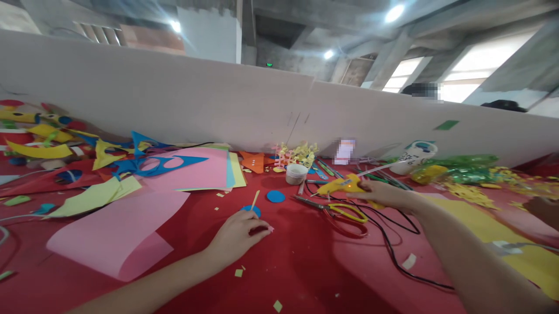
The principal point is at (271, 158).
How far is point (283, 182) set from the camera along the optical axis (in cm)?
47.2

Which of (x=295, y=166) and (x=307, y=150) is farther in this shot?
(x=307, y=150)

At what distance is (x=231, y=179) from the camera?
0.44 meters

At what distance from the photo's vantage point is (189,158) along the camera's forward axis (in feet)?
1.50

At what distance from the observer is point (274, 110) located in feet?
1.56

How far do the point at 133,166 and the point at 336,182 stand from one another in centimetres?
57.5

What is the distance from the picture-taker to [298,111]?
48.7cm

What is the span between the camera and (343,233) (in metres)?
0.32

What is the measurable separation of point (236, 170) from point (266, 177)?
112 mm

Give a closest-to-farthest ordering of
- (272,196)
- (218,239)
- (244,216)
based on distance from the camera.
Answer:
(218,239), (244,216), (272,196)

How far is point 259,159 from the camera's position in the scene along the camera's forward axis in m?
0.56

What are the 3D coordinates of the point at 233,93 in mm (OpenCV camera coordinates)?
(-122, -273, 439)

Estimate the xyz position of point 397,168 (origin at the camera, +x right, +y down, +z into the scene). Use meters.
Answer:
(0.594, 0.071, 0.649)

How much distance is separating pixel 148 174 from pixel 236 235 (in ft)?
1.12

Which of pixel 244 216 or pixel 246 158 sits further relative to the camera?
pixel 246 158

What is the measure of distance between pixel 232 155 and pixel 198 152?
0.12m

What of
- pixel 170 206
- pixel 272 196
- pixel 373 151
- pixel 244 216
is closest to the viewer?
pixel 244 216

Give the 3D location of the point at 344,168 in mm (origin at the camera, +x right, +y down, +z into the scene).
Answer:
(339, 73, 643)

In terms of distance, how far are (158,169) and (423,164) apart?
1.02 m

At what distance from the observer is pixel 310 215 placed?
35.3 centimetres

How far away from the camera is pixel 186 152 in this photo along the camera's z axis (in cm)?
48.7

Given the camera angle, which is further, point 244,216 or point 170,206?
point 170,206

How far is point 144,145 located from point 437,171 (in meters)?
1.19
